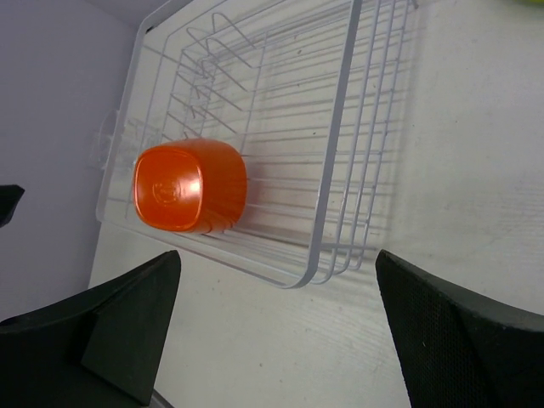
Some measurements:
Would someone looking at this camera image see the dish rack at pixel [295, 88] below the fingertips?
No.
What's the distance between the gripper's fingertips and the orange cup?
It's 19.4 centimetres.
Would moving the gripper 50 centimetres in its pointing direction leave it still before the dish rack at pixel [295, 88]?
No
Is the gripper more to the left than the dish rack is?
Yes
